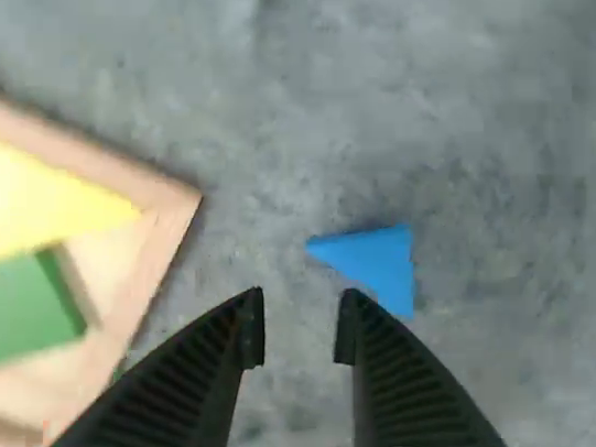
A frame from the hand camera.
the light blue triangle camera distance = 17.4 cm
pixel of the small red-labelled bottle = not in this picture
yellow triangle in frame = true
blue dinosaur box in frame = false
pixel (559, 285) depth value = 19.4 cm
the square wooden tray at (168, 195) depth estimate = 15.7 cm
